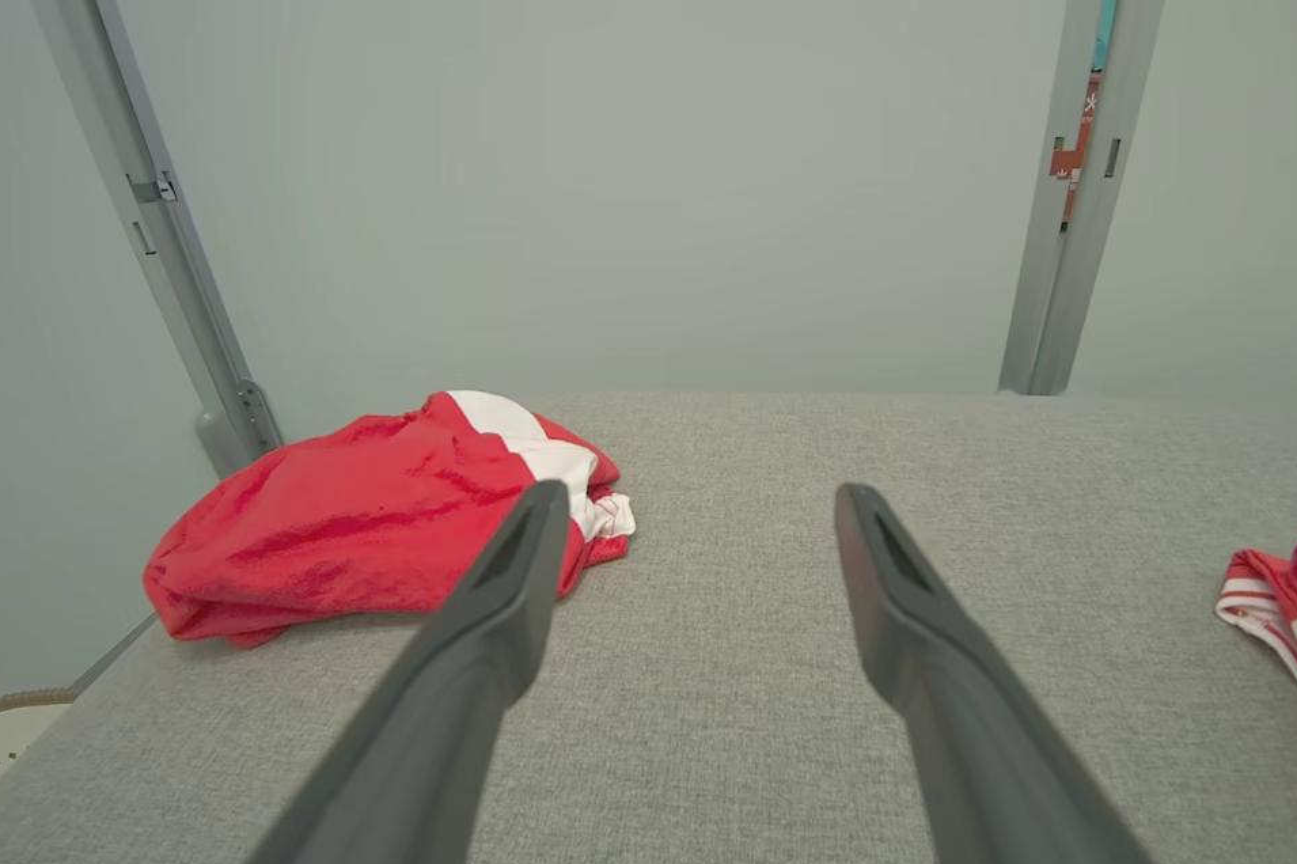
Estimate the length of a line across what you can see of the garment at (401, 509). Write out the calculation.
Actual span ≈ 22.8 cm
Edge pixels: (153, 552), (618, 473)
Span in pixels = sqrt((618 - 153)^2 + (552 - 473)^2) = 472 px
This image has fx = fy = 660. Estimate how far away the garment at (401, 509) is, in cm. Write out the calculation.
Depth = focal length * actual span / span in pixels = 660 * 22.8 / 472 = 31.9 cm
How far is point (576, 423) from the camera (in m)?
0.443
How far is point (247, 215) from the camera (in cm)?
76.9
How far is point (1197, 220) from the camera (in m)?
0.632
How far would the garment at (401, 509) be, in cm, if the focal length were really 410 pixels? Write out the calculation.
Depth = focal length * actual span / span in pixels = 410 * 22.8 / 472 = 19.8 cm
